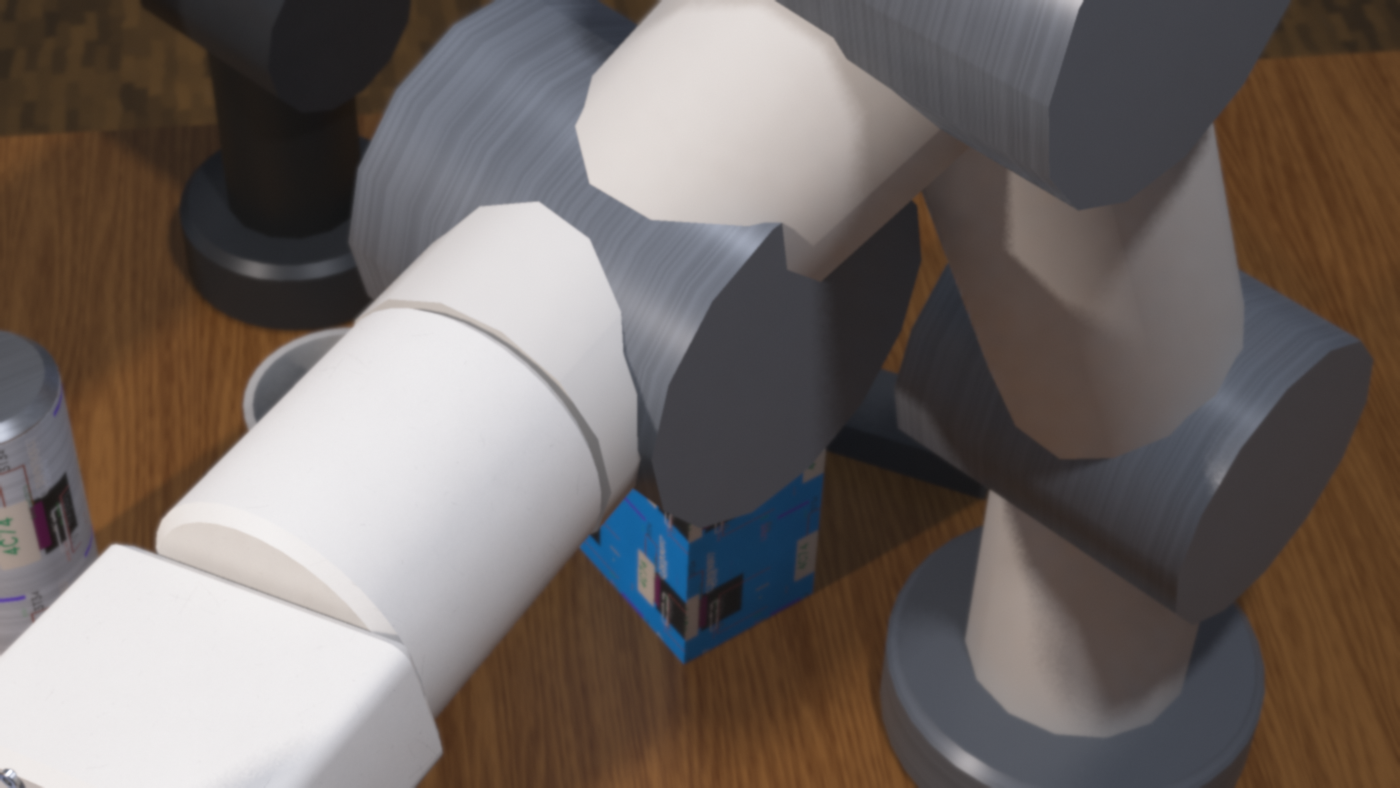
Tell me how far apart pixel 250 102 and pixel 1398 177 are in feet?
1.605

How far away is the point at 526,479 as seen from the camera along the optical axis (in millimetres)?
561

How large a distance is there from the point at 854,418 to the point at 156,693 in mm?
469

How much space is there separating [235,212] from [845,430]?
0.255 metres

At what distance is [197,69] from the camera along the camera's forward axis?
8.158 feet

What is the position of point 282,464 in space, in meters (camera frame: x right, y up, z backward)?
(-0.089, -0.015, -0.543)

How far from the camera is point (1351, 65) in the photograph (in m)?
1.146

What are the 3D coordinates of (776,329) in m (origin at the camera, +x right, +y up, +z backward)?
(0.018, 0.015, -0.603)

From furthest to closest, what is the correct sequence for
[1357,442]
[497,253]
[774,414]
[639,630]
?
[1357,442], [639,630], [774,414], [497,253]

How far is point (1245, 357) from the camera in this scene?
71.9cm

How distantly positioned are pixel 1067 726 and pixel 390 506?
35.8 centimetres

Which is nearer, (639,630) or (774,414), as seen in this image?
(774,414)

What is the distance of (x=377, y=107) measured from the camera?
2454mm

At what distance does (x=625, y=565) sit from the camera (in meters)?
0.903

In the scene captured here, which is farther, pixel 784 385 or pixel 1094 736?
pixel 1094 736

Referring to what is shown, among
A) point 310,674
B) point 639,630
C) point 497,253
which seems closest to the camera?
point 310,674

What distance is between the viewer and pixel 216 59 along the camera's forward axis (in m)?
0.944

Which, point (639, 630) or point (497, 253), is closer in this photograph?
point (497, 253)

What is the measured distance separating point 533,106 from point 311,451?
112 mm

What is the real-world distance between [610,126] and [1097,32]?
0.135 metres

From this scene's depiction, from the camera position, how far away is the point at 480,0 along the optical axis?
257.7cm

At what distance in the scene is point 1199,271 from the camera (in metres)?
0.657

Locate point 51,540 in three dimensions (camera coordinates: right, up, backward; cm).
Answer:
(-21.0, -4.7, -82.6)
